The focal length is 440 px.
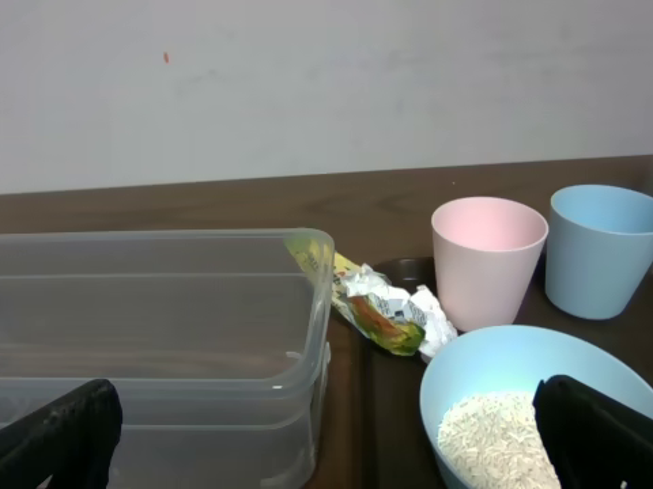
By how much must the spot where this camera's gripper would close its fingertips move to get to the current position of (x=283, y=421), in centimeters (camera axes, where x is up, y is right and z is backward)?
(-4.7, -1.9, -10.6)

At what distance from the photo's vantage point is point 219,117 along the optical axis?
1.893 ft

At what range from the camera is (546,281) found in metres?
0.344

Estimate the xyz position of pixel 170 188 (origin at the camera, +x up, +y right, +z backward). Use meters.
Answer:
(0.078, -0.214, -0.608)

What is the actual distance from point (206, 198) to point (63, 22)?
0.264 meters

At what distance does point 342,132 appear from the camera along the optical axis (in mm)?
584

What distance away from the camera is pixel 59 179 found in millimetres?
627

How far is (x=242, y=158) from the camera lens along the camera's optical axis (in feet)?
1.986

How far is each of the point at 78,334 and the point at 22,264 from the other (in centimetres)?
6.9

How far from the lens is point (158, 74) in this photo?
1.806 ft

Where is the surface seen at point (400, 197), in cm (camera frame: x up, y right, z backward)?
(5.6, 8.9, -53.1)

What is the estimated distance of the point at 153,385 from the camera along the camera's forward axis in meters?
0.193

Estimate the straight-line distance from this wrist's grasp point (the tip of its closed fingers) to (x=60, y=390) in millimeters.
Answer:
158

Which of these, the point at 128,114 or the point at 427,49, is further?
the point at 128,114

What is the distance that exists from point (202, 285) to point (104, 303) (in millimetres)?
82

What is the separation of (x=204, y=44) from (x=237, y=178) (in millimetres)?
175

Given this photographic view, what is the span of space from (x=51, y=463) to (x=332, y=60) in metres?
0.536

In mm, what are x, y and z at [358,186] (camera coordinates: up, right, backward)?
(74, 41, -566)

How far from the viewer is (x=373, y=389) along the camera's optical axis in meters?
0.288

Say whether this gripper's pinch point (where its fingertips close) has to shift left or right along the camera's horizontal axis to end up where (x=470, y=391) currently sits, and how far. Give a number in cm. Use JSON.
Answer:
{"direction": "right", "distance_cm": 8.7}

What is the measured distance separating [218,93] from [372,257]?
1.000 ft

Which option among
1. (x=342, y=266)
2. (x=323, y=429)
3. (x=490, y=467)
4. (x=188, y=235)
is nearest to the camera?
(x=490, y=467)

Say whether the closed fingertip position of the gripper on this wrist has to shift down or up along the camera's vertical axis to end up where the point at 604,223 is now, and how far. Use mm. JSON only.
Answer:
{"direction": "up", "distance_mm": 50}

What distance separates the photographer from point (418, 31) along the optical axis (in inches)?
20.51

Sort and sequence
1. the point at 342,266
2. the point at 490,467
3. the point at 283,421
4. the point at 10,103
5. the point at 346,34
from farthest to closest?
the point at 10,103 > the point at 346,34 > the point at 342,266 > the point at 490,467 > the point at 283,421

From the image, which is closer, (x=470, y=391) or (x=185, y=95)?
(x=470, y=391)

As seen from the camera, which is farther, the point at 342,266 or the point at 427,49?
the point at 427,49
